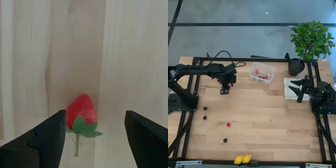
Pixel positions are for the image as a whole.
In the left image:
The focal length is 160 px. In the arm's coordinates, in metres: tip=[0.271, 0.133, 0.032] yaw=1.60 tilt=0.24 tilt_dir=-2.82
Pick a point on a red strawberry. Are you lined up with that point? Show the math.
Red strawberry: pixel (81, 110)
Spot straight below the gripper: (96, 103)
Gap right in the image ≈ -0.013 m
Gap up in the image ≈ -0.003 m
Image right, in the arm's axes = (cos(yaw), sin(yaw)) = (cos(1.60), sin(1.60)) = (-0.029, 1.000)
Image up, in the arm's axes = (-sin(yaw), cos(yaw)) = (-1.000, -0.029)
Move = gap right * image right + gap up * image up = -0.013 * (-0.029, 1.000) + (-0.003) * (-1.000, -0.029) = (0.003, -0.013) m
Goal = tip + move = (0.271, 0.133) + (0.003, -0.013) = (0.274, 0.120) m
Distance to move = sqrt(0.003^2 + (-0.013)^2) = 0.013 m
Lined up (within 0.02 m)? 0.013 < 0.02, so yes
